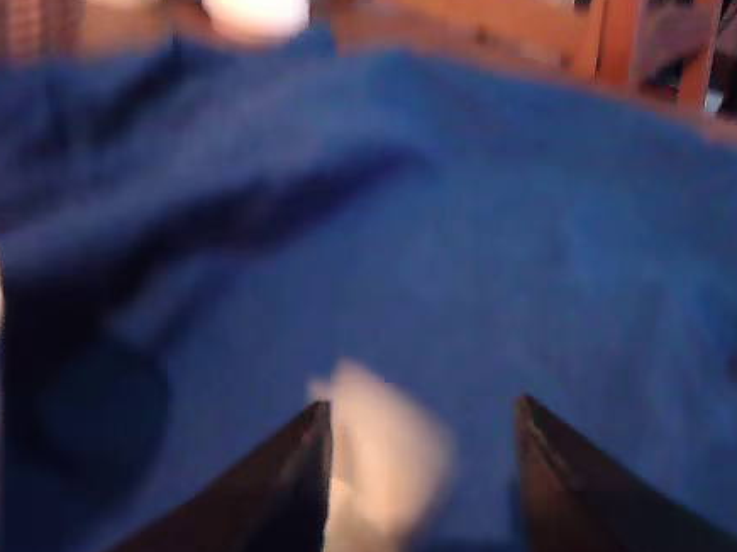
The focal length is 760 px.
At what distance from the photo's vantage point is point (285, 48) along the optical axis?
46.3cm

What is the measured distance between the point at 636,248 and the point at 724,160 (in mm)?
104

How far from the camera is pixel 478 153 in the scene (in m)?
0.425

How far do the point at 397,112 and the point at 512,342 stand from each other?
0.148m

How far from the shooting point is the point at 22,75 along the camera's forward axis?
331 mm

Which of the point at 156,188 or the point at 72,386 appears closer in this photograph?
the point at 72,386

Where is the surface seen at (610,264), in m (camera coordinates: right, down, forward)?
(0.111, -0.005, 0.349)

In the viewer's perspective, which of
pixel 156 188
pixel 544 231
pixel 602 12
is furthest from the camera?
pixel 602 12

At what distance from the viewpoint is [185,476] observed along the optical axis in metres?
0.214

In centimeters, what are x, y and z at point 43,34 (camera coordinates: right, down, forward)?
(-14.9, -11.1, 35.3)

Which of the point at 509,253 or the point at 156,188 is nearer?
the point at 156,188

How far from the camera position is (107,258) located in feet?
0.762

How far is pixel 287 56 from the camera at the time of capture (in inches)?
17.60

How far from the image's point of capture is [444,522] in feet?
0.707

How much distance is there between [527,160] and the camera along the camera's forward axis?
1.409ft

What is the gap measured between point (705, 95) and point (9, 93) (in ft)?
2.768

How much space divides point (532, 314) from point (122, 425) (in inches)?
6.45
